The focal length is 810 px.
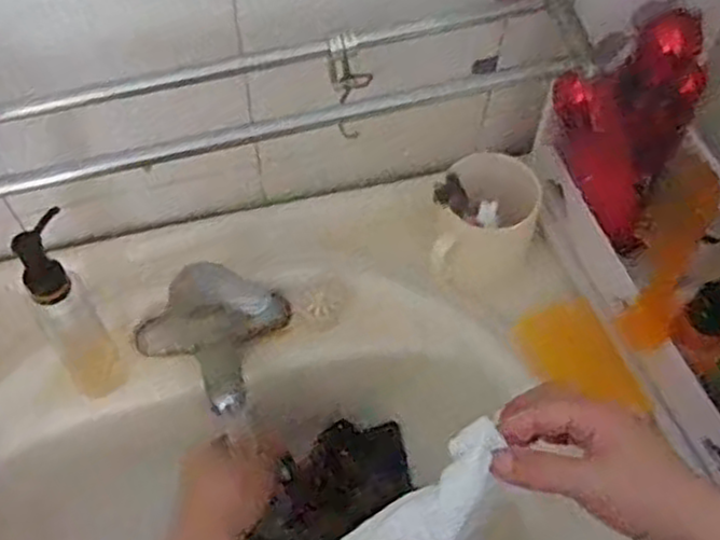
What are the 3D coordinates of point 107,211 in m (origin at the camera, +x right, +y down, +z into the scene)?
(-0.203, -0.046, 0.644)

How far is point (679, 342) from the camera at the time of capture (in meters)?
0.574

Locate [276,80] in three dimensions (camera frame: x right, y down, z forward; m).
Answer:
(-0.063, -0.143, 0.611)

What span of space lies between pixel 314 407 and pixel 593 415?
1.092ft

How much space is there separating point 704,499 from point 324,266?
385 millimetres

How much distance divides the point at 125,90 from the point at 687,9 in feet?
1.278

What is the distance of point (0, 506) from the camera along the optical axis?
574 millimetres

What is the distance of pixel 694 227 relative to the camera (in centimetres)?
63.4

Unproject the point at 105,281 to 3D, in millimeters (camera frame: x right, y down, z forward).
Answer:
(-207, 10, 651)

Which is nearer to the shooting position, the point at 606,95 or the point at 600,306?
the point at 606,95

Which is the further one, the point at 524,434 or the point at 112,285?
the point at 112,285

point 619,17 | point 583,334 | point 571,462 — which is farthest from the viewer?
point 583,334

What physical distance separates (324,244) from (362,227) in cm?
3.6

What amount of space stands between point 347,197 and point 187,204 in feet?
0.447

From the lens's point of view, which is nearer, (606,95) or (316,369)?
(606,95)

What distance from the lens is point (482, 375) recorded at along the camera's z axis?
68.0 centimetres

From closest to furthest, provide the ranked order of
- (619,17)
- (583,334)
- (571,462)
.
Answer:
(571,462), (619,17), (583,334)

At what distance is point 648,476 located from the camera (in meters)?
0.414

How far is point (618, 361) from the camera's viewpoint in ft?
2.089

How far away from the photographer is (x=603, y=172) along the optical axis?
24.53 inches

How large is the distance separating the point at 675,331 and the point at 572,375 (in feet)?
0.325

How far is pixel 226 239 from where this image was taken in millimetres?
687

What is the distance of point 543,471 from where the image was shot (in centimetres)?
42.8
